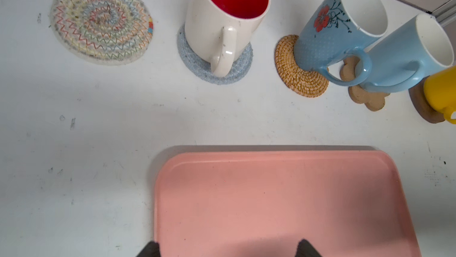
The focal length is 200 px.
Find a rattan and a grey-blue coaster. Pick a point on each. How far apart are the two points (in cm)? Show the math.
Rattan: at (298, 76), depth ≈ 32.5 cm
Grey-blue coaster: at (189, 60), depth ≈ 26.1 cm
Gap across the image ≈ 16.3 cm
Depth gap = 32.5 - 26.1 = 6.4 cm
Straight-line distance = √(gap across the image² + depth gap²) = √(16.3² + 6.4²) = 17.5 cm
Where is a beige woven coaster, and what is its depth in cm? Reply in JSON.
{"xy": [101, 22], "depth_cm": 23.4}
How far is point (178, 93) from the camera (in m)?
0.25
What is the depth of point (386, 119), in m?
0.38
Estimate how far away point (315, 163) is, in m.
0.29
